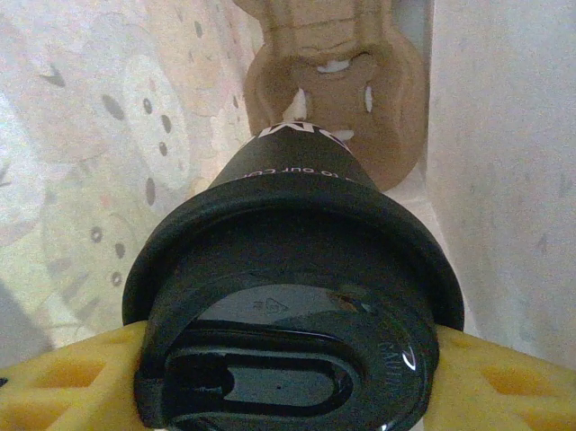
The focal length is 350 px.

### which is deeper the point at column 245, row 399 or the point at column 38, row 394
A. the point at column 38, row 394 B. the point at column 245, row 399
B

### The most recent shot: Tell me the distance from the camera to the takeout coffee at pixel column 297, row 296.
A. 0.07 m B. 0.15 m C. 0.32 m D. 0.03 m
A

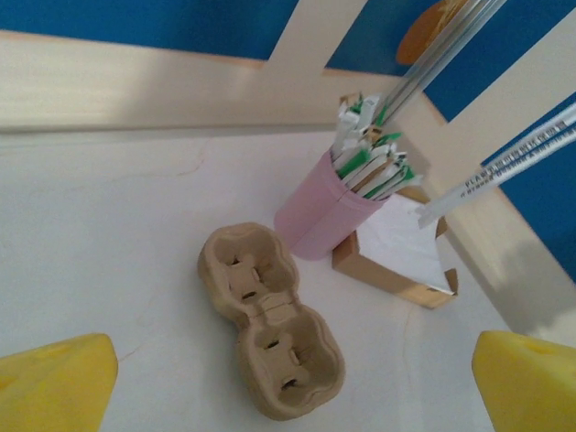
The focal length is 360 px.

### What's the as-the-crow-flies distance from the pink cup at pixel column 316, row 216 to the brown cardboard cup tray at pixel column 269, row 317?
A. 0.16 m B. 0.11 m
A

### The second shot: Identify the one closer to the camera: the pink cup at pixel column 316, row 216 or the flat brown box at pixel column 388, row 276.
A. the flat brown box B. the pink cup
B

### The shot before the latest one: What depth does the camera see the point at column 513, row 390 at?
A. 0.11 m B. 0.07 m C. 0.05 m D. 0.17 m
B

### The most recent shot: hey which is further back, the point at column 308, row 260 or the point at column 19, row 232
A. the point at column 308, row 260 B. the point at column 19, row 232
A

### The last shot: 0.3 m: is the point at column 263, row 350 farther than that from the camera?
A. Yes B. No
A

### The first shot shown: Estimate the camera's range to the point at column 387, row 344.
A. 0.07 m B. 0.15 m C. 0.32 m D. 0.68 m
A

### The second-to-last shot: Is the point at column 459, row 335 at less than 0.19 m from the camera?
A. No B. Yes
B

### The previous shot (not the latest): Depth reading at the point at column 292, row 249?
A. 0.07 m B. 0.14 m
A

